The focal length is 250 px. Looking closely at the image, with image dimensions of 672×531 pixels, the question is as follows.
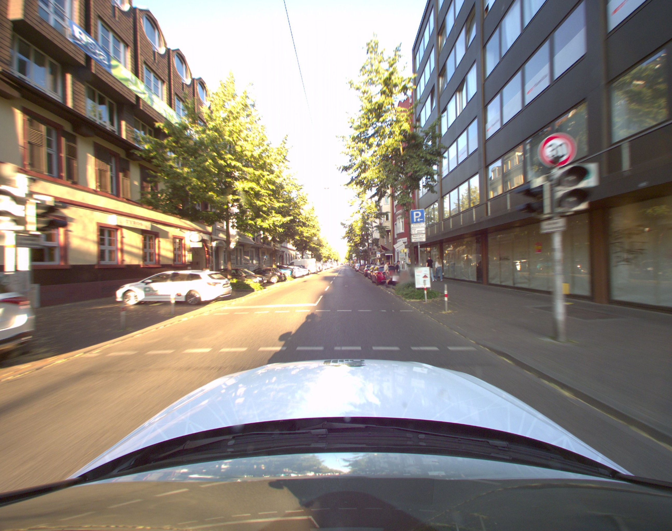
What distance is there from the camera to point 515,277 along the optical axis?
36.9ft

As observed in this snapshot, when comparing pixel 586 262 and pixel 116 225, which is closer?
pixel 586 262

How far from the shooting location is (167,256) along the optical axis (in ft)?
57.1

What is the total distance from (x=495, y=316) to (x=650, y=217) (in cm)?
433

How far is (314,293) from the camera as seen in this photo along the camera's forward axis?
1344 centimetres

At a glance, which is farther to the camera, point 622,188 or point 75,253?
point 75,253

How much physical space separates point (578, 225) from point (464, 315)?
509cm

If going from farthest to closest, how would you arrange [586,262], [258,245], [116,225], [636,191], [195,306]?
[258,245]
[116,225]
[195,306]
[586,262]
[636,191]

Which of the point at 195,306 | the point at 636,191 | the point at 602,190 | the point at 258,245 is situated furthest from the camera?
the point at 258,245

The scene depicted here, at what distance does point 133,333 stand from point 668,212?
43.0 feet

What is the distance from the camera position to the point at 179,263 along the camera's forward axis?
1904 cm

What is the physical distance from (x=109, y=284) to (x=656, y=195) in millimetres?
20916

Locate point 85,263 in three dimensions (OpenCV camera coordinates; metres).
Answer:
(-12.08, -0.03, 11.91)

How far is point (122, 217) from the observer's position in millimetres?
13778

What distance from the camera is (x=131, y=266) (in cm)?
1448

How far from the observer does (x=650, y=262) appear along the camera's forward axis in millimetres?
6239

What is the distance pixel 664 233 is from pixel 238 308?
40.1ft

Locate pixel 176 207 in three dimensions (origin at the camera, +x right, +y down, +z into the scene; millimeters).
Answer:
(-9385, -3208, 14356)

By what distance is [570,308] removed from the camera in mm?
6997

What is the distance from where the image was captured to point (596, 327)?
521cm

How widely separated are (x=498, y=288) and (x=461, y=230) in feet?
11.4

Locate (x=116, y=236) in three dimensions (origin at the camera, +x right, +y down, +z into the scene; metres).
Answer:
(-12.25, -1.48, 13.71)

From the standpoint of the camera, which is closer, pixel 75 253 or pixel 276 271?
pixel 75 253
